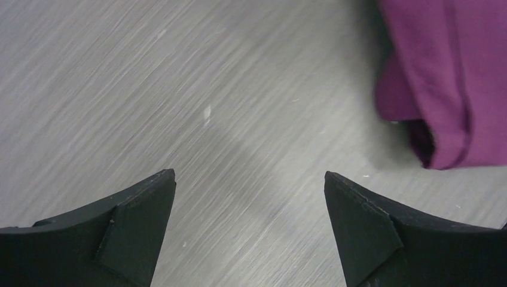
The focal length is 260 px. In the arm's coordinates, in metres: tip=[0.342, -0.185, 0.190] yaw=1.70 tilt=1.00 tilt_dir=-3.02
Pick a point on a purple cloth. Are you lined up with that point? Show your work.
Purple cloth: pixel (442, 86)
Spot straight below the gripper: (249, 177)
Error right in the image ~ 0.195 m
Error up in the image ~ 0.091 m
Image right, in the arm's axes = (cos(yaw), sin(yaw)) = (cos(1.70), sin(1.70)) = (-0.129, 0.992)
Image up, in the arm's axes = (-sin(yaw), cos(yaw)) = (-0.992, -0.129)
Move = error right * image right + error up * image up = 0.195 * (-0.129, 0.992) + 0.091 * (-0.992, -0.129) = (-0.115, 0.182) m
New position = tip + move = (0.342, -0.185) + (-0.115, 0.182) = (0.227, -0.003) m
Length of the move = sqrt((-0.115)**2 + 0.182**2) = 0.215 m
Lined up (within 0.02 m)? 0.215 >= 0.02, so no
